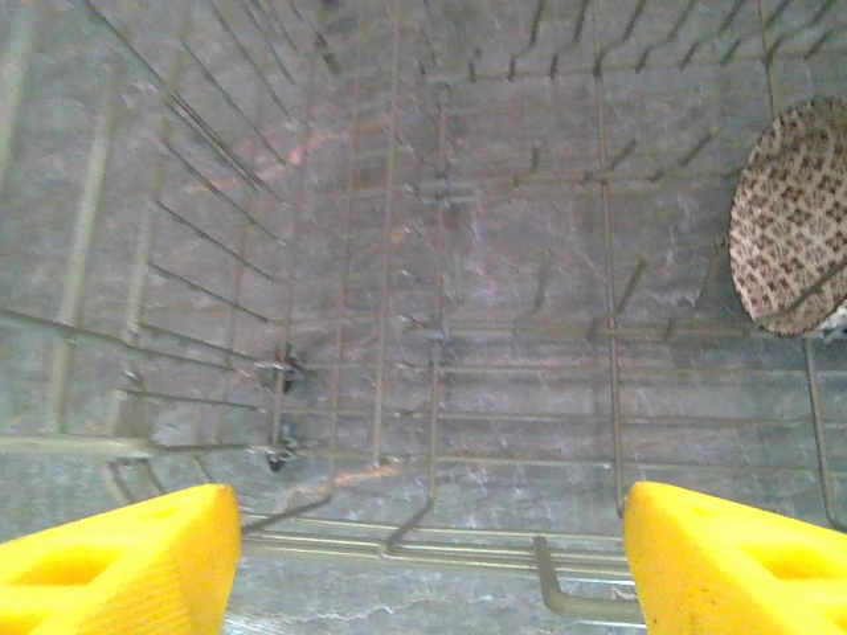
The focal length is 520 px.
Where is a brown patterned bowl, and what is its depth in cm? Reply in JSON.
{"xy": [794, 225], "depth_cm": 30.3}
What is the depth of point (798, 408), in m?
0.319
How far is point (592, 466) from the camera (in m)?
0.331
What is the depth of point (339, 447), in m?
0.357
